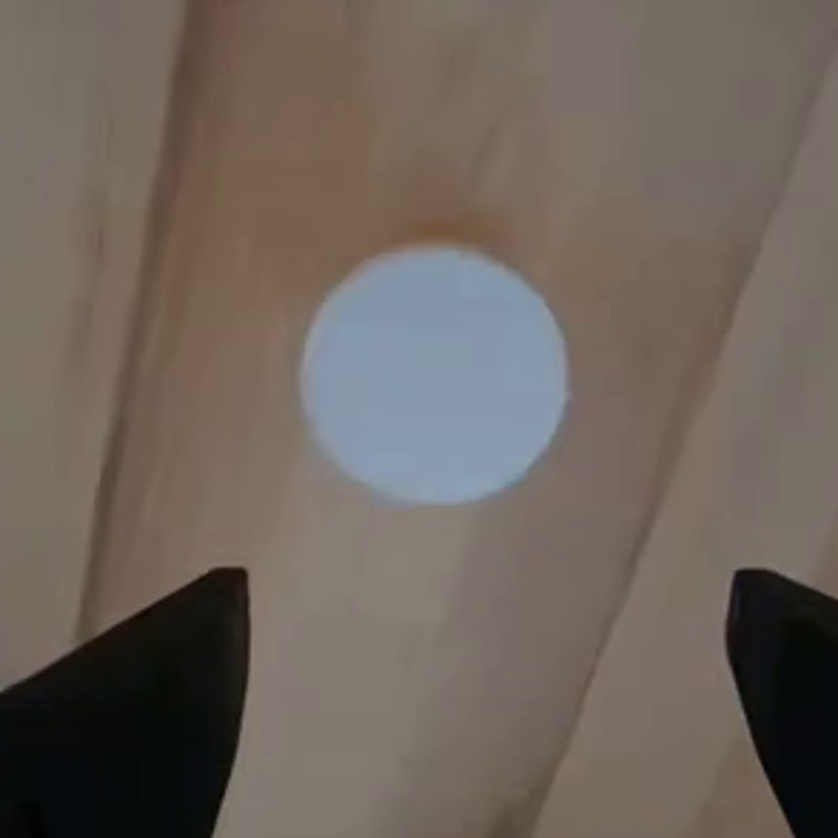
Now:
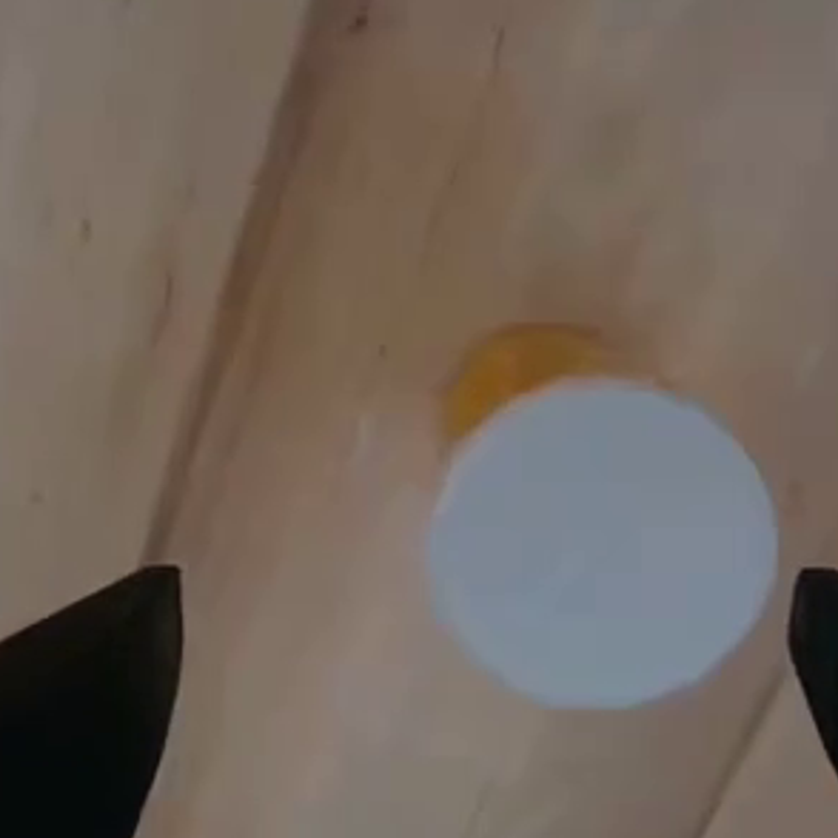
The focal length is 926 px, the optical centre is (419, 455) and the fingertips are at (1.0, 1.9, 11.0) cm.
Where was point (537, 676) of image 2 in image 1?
[412, 481]
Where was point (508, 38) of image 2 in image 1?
out of view
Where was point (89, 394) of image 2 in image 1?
[45, 325]
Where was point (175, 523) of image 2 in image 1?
[128, 427]
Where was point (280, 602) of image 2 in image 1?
[225, 486]
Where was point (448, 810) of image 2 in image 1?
[386, 649]
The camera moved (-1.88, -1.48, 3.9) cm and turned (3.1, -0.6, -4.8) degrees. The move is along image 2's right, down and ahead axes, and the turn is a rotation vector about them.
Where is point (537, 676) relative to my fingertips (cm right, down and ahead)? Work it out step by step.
In image 1: (412, 481)
Lens distortion: small
Without the rotation = (412, 481) rotated by (-3.1, 0.6, 4.8) degrees = (417, 531)
Shift in y = 531 - 676 = -145 px
Pixels from centre = 531 - 455 = 76 px
Depth = (focal length * move down - pixels from centre * move ahead) / shift = (926 * (-1.48) - 76 * 3.9) / (-145) = (-1370.48 - 296.4) / (-145) = -1666.88 / (-145) = 11.5 cm
Right of the camera = (x - centre x) * depth / focal length = (537 - 419) * 11.5 / 926 = 1.5 cm
Down from the camera = (y - centre y) * depth / focal length = (676 - 455) * 11.5 / 926 = 2.7 cm
From the fingertips = (right, down, depth) - fingertips = (1.5, 2.7, 11.5) - (1.0, 1.9, 11.0) = (0.5, 0.8, 0.5) cm
Would closing now pinch that exact spot? yes
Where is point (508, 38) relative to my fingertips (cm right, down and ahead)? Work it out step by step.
In image 1: out of view, so can't triangulate
Estimated depth ~ 16.2 cm
Right of the camera = (x - centre x) * depth / focal length = (508 - 419) * 16.2 / 926 = 1.6 cm
Down from the camera = (y - centre y) * depth / focal length = (38 - 455) * 16.2 / 926 = -7.3 cm
From the fingertips = (right, down, depth) - fingertips = (1.6, -7.3, 16.2) - (1.0, 1.9, 11.0) = (0.6, -9.2, 5.2) cm
Would closing now pinch that exact spot? no
